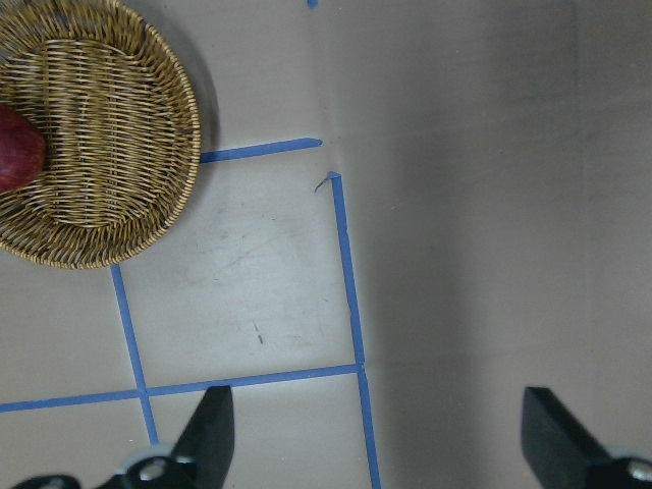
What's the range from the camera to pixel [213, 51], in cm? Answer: 44.7
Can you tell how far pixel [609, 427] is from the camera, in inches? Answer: 19.8
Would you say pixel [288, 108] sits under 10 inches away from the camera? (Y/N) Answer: N
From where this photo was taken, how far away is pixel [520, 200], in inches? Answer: 18.2
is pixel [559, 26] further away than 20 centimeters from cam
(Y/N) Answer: Y
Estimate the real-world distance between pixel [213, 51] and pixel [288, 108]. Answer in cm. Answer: 8.8
